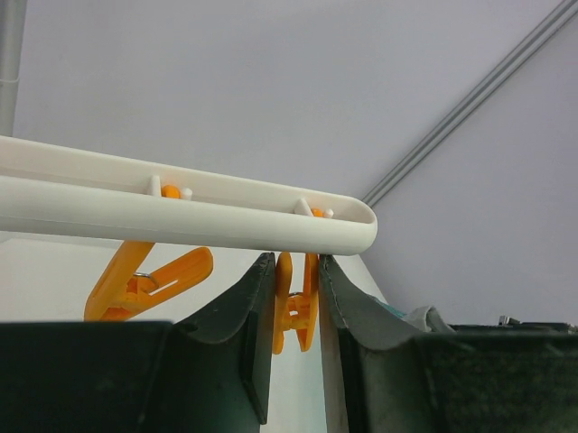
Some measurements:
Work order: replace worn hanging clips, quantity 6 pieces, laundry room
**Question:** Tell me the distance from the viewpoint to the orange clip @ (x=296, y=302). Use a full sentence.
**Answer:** The distance from the camera to the orange clip @ (x=296, y=302) is 14.5 cm.

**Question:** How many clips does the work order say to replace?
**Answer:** 6 pieces

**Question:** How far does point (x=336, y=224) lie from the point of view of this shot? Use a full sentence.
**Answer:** The distance from the camera to point (x=336, y=224) comes out to 12.4 cm.

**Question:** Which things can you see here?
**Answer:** I can see a white bar, orange clips, black gripper fingers and a pale wall.

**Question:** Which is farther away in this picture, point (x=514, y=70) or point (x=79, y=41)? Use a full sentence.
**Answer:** Of point (x=514, y=70) and point (x=79, y=41), the more distant from the viewpoint is point (x=514, y=70).

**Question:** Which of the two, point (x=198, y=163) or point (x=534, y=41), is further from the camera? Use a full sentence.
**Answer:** Ranking point (x=198, y=163) and point (x=534, y=41) by depth, the farther comes out as point (x=534, y=41).

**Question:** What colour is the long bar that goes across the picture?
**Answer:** White

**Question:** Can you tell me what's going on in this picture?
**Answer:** A black gripper is at an orange clip hanging from a white bar, with another orange clip hanging to the left.

